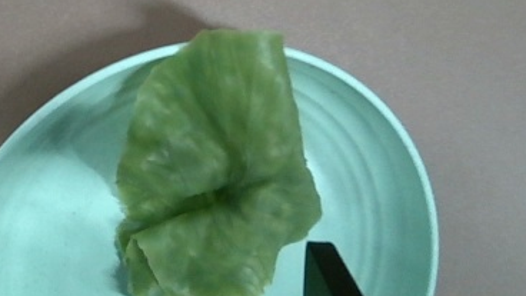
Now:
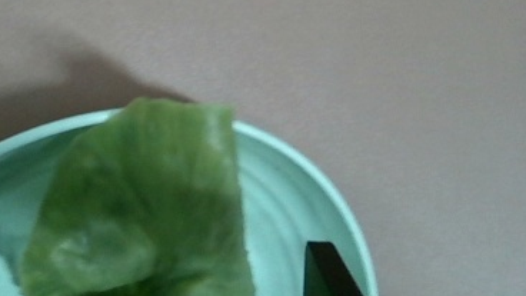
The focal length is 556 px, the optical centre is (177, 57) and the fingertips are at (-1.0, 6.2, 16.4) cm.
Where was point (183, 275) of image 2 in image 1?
[252, 182]
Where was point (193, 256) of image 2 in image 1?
[258, 164]
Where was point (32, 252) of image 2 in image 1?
[125, 164]
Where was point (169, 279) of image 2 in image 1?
[240, 187]
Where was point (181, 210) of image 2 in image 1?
[244, 123]
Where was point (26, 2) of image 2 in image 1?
out of view
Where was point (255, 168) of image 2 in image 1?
[313, 92]
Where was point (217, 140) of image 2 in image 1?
[269, 61]
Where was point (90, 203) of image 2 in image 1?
[169, 123]
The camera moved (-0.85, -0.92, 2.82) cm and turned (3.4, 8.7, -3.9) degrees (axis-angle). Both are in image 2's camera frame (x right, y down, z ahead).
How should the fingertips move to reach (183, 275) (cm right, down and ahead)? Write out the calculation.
Match in image 1: (252, 182)
Lens distortion: small
With the camera's turn undone = (252, 182) rotated by (-3.4, -8.7, 3.9) degrees = (158, 218)
Shift in y = 218 - 275 = -57 px
Pixels from centre = 218 - 57 = 161 px
Depth = (focal length * move down - pixels from centre * move ahead) / shift = (556 * (-0.92) - 161 * 2.82) / (-57) = (-511.52 - 454.02) / (-57) = -965.54 / (-57) = 16.9 cm
Right of the camera = (x - centre x) * depth / focal length = (183 - 177) * 16.9 / 556 = 0.2 cm
Down from the camera = (y - centre y) * depth / focal length = (275 - 57) * 16.9 / 556 = 6.6 cm
From the fingertips = (right, down, depth) - fingertips = (0.2, 6.6, 16.9) - (-1.0, 6.2, 16.4) = (1.2, 0.4, 0.5) cm
Would the fingertips close on that exact spot? yes
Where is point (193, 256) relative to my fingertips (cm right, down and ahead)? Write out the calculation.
Match in image 1: (258, 164)
Lens distortion: small
With the camera's turn undone = (258, 164) rotated by (-3.4, -8.7, 3.9) degrees = (165, 200)
Shift in y = 200 - 256 = -56 px
Pixels from centre = 200 - 57 = 143 px
Depth = (focal length * move down - pixels from centre * move ahead) / shift = (556 * (-0.92) - 143 * 2.82) / (-56) = (-511.52 - 403.26) / (-56) = -914.78 / (-56) = 16.3 cm
Right of the camera = (x - centre x) * depth / focal length = (193 - 177) * 16.3 / 556 = 0.5 cm
Down from the camera = (y - centre y) * depth / focal length = (256 - 57) * 16.3 / 556 = 5.8 cm
From the fingertips = (right, down, depth) - fingertips = (0.5, 5.8, 16.3) - (-1.0, 6.2, 16.4) = (1.5, -0.4, -0.1) cm
Would the fingertips close on that exact spot? yes
